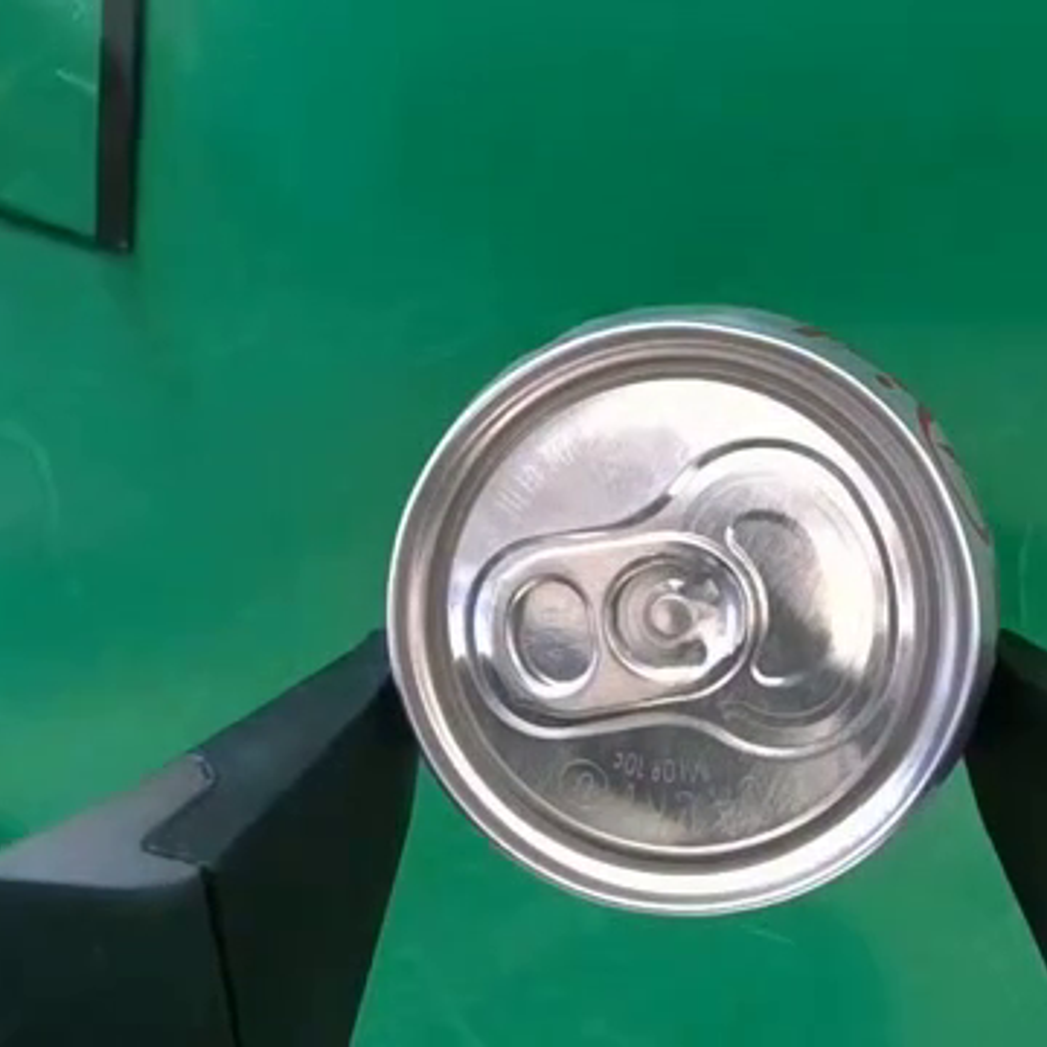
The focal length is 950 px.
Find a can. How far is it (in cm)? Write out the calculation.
Position in the image: (696, 586)
Edges: (476, 823), (906, 393)
Size in pixels = √((906 − 476)² + (823 − 393)²) = 608 px
Actual size ≈ 6.0 cm
Distance = focal length × actual size / size in pixels = 950 × 6.0 / 608 = 9.4 cm
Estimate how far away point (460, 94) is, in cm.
24.0
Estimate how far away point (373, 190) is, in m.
0.246
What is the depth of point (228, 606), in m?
0.258
